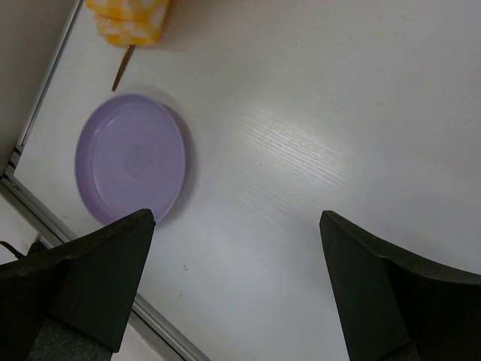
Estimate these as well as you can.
Looking at the image, how far left or right of the fingertips is the purple plate @ x=131, y=150, in inches? Tell me briefly.
6.8 inches left.

What is the depth gap between the gripper fingertips and the purple plate @ x=131, y=150, along the approach direction only, in inches? Tell me briefly.
Roughly 9.4 inches.

How far do the arm's fingertips sit from the cloth @ x=125, y=22, in inches? Tell me briefly.
It's 14.8 inches.

